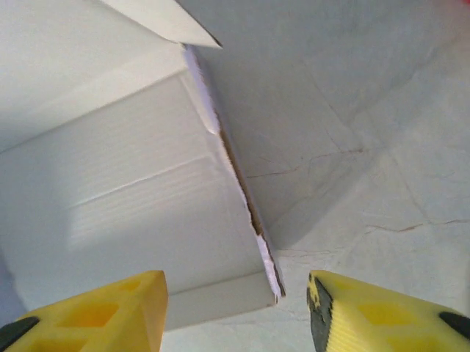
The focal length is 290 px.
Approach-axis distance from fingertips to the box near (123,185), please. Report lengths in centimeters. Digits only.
9.6
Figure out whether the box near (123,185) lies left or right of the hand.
left
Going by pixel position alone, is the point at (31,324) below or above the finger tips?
below
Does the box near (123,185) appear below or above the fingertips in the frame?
above
